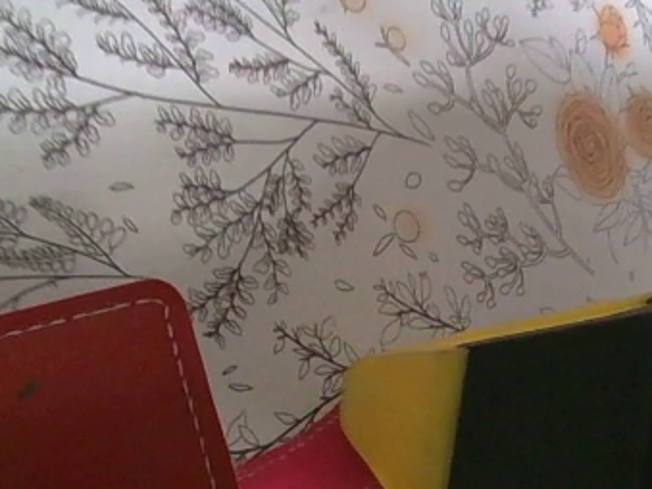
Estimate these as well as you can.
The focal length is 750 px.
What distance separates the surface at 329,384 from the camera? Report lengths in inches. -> The surface at 329,384 sits about 6.9 inches away.
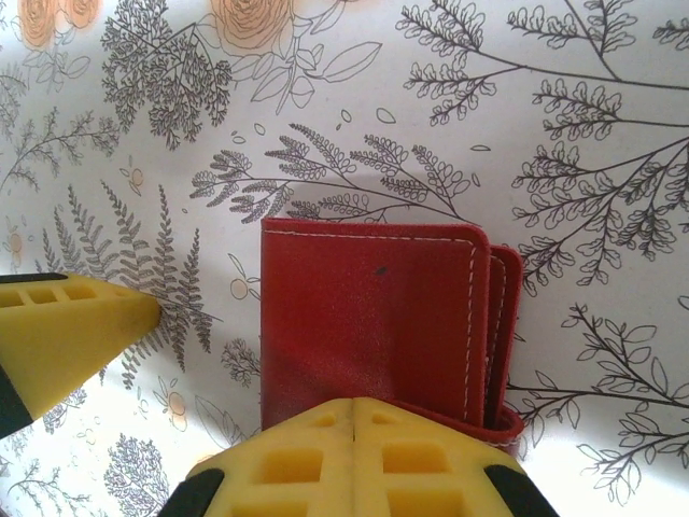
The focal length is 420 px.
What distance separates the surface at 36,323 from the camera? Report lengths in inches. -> The surface at 36,323 sits about 5.7 inches away.
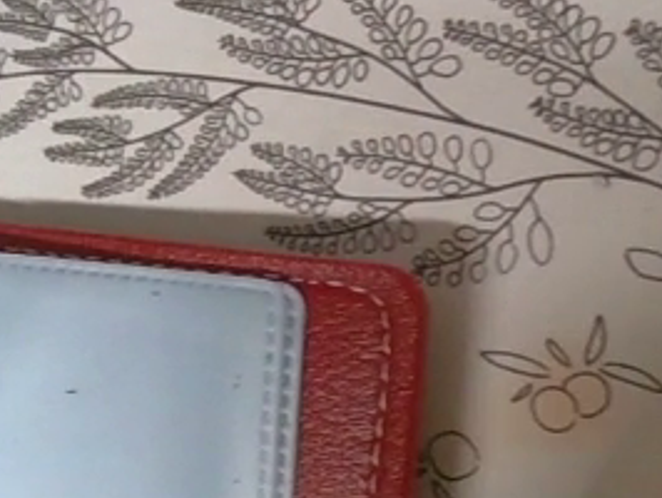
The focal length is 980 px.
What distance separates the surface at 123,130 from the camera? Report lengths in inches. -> The surface at 123,130 sits about 4.9 inches away.
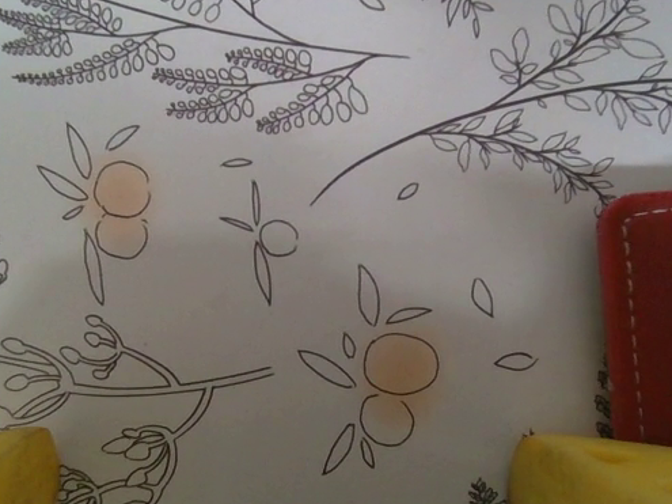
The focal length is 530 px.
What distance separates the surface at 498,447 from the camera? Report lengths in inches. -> The surface at 498,447 sits about 3.6 inches away.
